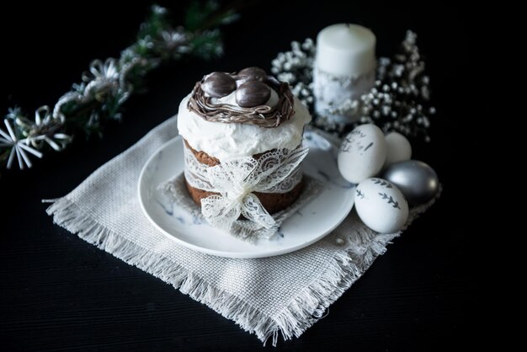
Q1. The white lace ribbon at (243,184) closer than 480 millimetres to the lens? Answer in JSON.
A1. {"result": false}

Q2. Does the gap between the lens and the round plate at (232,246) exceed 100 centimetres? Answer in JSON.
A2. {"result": false}

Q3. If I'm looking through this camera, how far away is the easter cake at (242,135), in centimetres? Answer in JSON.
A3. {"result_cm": 77.4}

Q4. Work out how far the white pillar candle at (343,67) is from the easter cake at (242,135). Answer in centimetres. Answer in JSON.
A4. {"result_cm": 20.2}

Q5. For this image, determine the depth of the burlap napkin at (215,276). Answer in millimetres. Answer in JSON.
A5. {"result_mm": 777}

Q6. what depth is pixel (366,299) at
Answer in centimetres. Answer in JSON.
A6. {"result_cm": 76.1}

